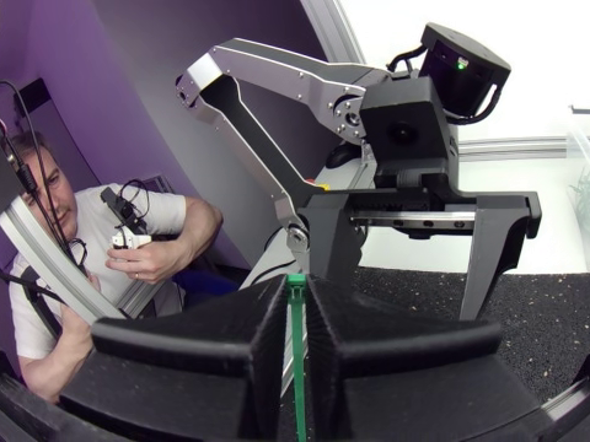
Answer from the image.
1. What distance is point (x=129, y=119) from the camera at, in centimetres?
116 centimetres
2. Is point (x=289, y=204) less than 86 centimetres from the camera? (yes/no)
yes
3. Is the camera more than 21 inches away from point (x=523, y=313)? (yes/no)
no
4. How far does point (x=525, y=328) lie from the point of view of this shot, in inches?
10 inches
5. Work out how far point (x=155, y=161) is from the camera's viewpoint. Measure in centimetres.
131 centimetres
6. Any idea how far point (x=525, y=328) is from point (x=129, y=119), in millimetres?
1594 millimetres
